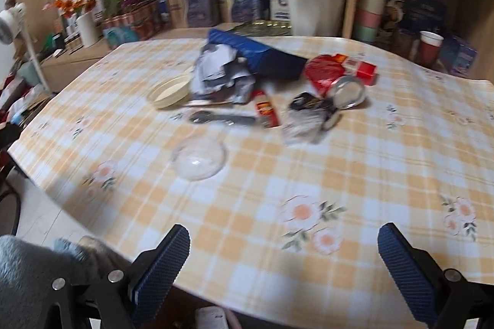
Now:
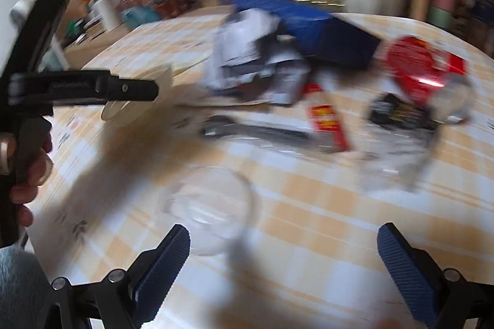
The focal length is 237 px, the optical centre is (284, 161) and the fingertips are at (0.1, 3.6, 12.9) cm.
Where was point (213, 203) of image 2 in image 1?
[203, 154]
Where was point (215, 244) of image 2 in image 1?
[205, 173]
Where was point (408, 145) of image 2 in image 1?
[311, 119]
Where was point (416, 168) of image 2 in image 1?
[317, 131]
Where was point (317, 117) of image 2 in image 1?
[260, 109]
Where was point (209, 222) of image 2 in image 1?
[201, 163]
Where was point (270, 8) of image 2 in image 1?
[233, 44]
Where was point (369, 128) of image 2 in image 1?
[290, 112]
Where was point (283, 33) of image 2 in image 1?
[241, 57]
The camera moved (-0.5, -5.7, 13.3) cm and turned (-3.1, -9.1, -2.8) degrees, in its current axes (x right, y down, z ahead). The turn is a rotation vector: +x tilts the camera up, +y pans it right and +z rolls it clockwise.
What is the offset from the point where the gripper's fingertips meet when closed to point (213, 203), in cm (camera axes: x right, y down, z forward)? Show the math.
Match in image 1: (203, 154)
Lens distortion: small
Corrected for the turn = (203, 154) rotated by (3.1, 9.1, 2.8) degrees = (244, 139)
Parallax in y = 139 − 203 = -64 px
Pixels from centre = 139 − 161 = -22 px
Depth = (focal length × move down − pixels from centre × move ahead) / parallax = (237 × (-5.7) − (-22) × 13.3) / (-64) = (-1350.9 − (-292.6)) / (-64) = -1058.3 / (-64) = 16.5 cm
Right of the camera ≈ -5.2 cm
Down from the camera ≈ 3.1 cm
From the fingertips = (right, down, depth) − fingertips = (-5.2, 3.1, 16.5) − (0.1, 3.6, 12.9) = (-5.3, -0.5, 3.6) cm
Between the fingers? no
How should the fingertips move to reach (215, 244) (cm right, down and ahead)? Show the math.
Match in image 1: (205, 173)
Lens distortion: small
Corrected for the turn = (205, 173) rotated by (3.1, 9.1, 2.8) degrees = (245, 157)
Parallax in y = 157 − 244 = -87 px
Pixels from centre = 157 − 161 = -4 px
Depth = (focal length × move down − pixels from centre × move ahead) / parallax = (237 × (-5.7) − (-4) × 13.3) / (-87) = (-1350.9 − (-53.2)) / (-87) = -1297.7 / (-87) = 14.9 cm
Right of the camera ≈ -4.7 cm
Down from the camera ≈ 5.7 cm
From the fingertips = (right, down, depth) − fingertips = (-4.7, 5.7, 14.9) − (0.1, 3.6, 12.9) = (-4.8, 2.1, 2.0) cm
Between the fingers? no
